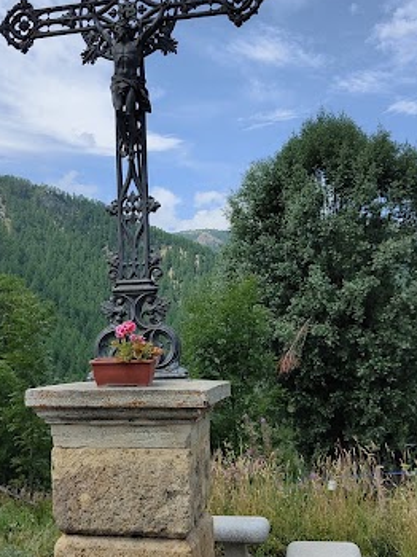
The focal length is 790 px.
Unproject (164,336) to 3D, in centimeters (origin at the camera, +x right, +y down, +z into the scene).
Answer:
(-27, 36, 486)

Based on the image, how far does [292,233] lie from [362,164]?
8.07 feet

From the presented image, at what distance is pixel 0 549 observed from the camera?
6838mm

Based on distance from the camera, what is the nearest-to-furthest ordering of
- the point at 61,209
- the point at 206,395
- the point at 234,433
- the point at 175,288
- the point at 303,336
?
1. the point at 206,395
2. the point at 234,433
3. the point at 303,336
4. the point at 175,288
5. the point at 61,209

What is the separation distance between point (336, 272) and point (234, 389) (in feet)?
19.1

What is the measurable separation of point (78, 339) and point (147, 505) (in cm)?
2056

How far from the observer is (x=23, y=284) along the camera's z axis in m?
24.2

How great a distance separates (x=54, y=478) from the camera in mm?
4310

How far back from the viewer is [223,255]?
66.5 feet

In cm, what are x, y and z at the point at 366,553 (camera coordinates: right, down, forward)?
(132, 230, 663)

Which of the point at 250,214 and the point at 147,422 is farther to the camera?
the point at 250,214

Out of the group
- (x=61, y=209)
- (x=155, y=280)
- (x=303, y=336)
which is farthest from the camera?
(x=61, y=209)

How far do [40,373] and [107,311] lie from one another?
829 cm

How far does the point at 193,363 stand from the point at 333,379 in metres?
5.53

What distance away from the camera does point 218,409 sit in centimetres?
1298

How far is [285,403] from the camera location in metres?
18.3

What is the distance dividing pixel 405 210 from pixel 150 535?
16.7 m

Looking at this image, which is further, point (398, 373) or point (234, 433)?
point (398, 373)

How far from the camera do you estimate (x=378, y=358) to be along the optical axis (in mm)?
17334

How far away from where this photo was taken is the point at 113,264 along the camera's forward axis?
193 inches

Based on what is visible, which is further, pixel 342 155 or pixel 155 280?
pixel 342 155

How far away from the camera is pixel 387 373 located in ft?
58.4

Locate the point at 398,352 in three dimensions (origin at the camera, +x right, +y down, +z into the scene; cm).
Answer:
(414, 162, 1737)
